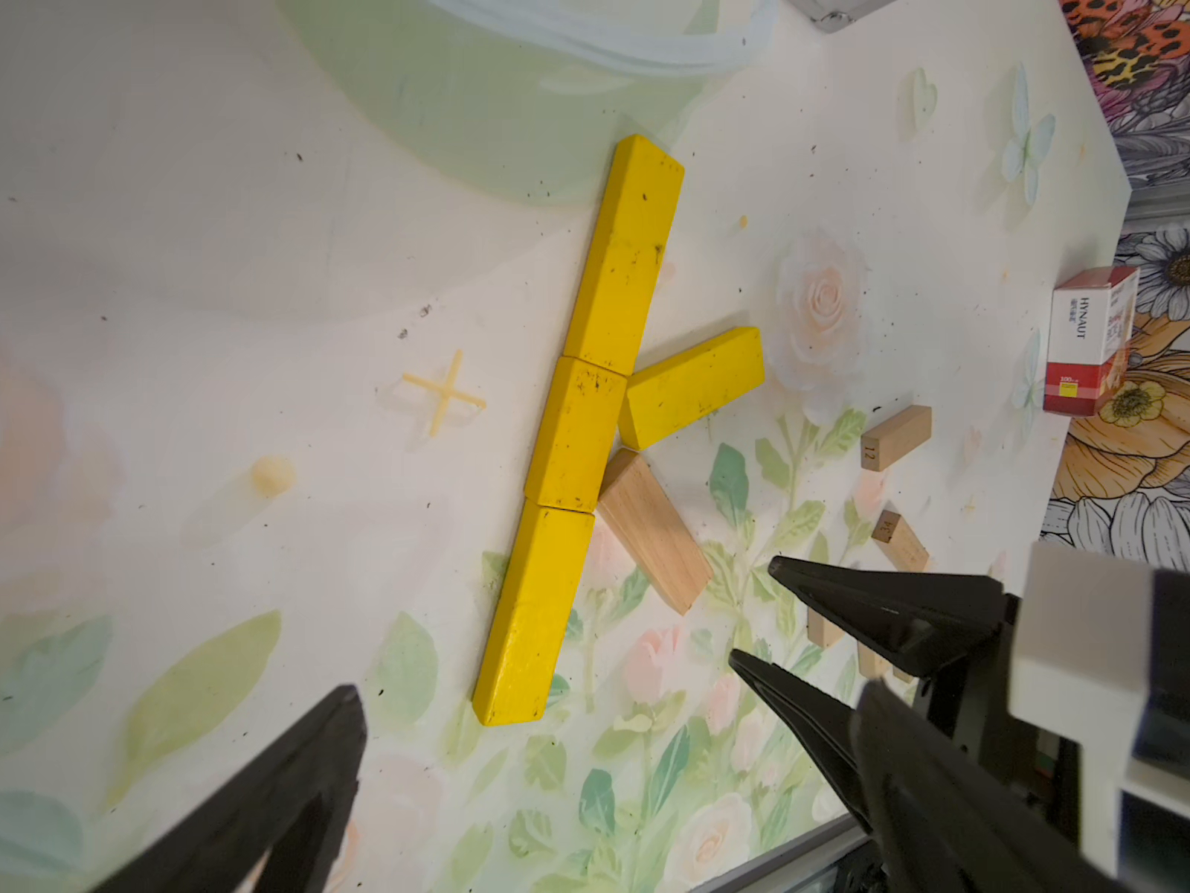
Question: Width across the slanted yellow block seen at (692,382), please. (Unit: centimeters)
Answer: 3.3 centimeters

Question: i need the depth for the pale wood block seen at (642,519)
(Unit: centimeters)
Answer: 24.2 centimeters

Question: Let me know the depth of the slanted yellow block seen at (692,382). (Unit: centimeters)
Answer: 24.6 centimeters

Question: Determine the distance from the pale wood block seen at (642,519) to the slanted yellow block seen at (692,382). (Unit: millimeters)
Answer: 67 millimeters

